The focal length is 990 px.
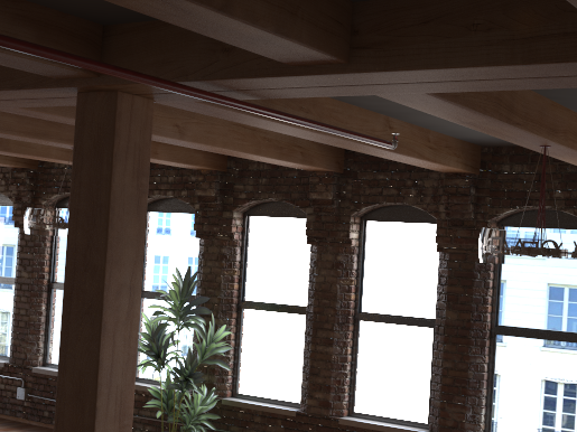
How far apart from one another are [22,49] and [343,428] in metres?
6.68

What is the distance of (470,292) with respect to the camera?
359 inches

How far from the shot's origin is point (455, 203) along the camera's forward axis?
9.07m

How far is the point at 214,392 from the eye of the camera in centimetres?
1070

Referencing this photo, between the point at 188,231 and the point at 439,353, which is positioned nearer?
the point at 439,353

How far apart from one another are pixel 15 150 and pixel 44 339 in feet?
10.2

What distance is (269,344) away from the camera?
34.6 ft

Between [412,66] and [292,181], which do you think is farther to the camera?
[292,181]

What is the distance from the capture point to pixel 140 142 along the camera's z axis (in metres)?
5.33

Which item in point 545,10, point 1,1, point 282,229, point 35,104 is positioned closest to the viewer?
point 545,10

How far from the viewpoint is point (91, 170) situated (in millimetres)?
5238

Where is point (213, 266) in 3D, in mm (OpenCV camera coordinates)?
(-814, 555, 10814)

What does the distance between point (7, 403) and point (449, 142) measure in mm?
6960

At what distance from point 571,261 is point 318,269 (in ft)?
13.5

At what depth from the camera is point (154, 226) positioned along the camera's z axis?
11.6 meters

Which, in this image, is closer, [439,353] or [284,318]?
[439,353]

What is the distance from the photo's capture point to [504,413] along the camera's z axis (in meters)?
9.04

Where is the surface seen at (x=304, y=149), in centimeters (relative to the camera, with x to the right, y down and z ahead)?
(15, -62, 932)

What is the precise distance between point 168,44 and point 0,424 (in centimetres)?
847

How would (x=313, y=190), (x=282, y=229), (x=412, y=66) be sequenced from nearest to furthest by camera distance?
1. (x=412, y=66)
2. (x=313, y=190)
3. (x=282, y=229)

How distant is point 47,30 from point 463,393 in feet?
18.7

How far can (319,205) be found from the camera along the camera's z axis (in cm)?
990

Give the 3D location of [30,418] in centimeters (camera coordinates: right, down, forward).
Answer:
(-315, 248, 1223)
